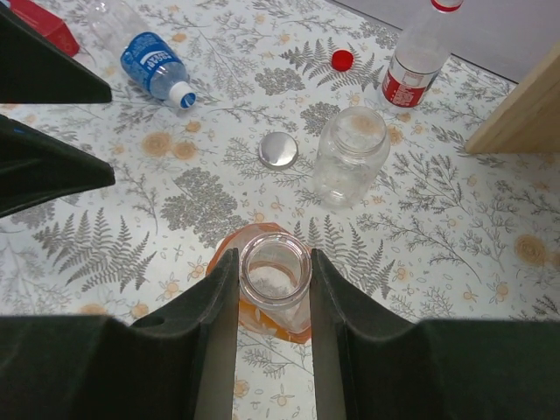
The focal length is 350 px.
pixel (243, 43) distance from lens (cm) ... 53
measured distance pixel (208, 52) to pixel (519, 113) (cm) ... 43
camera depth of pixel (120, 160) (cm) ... 46
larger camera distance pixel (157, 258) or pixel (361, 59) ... pixel (361, 59)
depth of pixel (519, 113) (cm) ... 38
